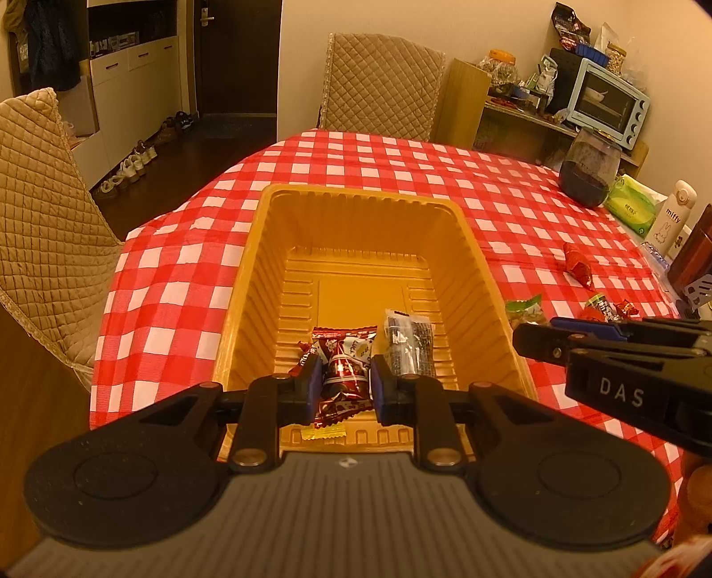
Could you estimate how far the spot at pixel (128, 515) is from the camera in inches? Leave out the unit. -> 1.4
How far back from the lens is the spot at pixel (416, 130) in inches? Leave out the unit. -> 45.5
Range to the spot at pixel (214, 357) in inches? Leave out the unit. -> 10.2
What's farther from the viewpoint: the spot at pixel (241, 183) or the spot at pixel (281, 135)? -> spot at pixel (281, 135)
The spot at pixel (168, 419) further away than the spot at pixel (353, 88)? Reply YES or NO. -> NO
